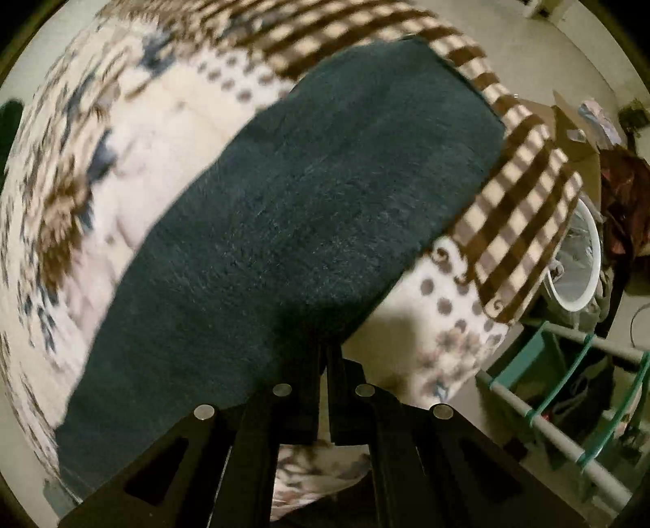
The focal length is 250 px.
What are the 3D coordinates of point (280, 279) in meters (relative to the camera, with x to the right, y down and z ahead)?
(-0.028, 0.003, 0.159)

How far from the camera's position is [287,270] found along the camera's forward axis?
15.9 centimetres

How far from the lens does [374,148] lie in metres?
0.154

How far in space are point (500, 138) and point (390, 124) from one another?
0.363 ft

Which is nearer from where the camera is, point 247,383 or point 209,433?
point 209,433

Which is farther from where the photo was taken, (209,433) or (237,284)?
(237,284)

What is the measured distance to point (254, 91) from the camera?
16.2 centimetres

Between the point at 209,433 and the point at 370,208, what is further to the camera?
the point at 370,208

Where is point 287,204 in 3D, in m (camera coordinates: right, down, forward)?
(-0.024, -0.043, 0.154)

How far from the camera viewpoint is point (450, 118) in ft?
0.505

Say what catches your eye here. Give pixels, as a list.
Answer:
- blanket [81, 171]

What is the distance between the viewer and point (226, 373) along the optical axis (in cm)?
16.0

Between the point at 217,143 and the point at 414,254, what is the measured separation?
0.167 metres

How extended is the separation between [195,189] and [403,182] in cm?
14.7

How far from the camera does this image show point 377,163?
0.155 metres

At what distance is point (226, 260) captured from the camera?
15.7cm

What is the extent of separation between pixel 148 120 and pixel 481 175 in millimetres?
300

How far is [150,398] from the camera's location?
16.0 cm
